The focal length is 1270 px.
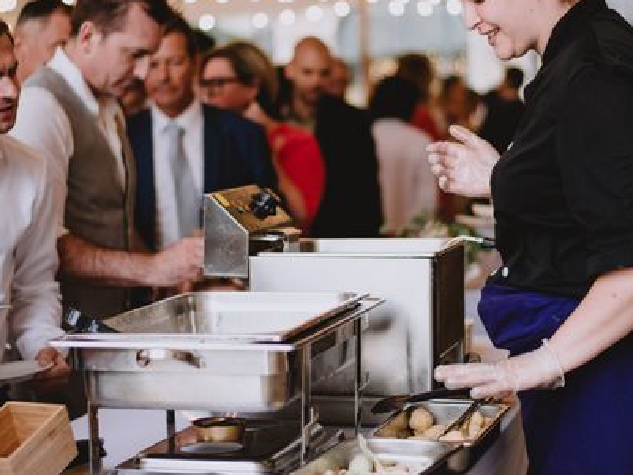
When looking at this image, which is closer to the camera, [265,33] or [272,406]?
[272,406]

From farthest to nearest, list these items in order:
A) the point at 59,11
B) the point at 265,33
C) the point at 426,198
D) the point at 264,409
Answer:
the point at 265,33
the point at 426,198
the point at 59,11
the point at 264,409

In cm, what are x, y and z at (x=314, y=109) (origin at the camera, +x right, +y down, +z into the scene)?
(-1, -50, 493)

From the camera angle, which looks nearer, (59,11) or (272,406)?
(272,406)

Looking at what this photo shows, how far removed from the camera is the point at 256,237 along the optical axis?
7.09 feet

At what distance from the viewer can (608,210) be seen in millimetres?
1637

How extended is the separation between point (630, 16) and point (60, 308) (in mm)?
7523

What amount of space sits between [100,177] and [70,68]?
0.26 metres

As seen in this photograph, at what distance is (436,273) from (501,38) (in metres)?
0.42

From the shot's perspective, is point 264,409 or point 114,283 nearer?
point 264,409

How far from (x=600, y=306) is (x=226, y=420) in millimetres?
565

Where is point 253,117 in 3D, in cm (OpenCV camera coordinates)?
(-22, -42, 449)

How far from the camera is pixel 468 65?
11.1 m

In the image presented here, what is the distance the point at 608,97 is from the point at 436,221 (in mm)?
2733

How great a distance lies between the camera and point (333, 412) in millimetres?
2041

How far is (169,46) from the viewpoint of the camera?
354 cm

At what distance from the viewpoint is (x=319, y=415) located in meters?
2.04

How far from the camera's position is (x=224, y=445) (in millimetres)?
1789

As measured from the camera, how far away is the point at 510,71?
8.77 m

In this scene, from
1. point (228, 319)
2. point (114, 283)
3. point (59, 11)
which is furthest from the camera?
point (59, 11)

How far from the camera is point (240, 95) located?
429 cm

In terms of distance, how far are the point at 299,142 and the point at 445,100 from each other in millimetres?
4694

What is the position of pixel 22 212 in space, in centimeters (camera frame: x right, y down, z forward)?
(-55, -5, 238)
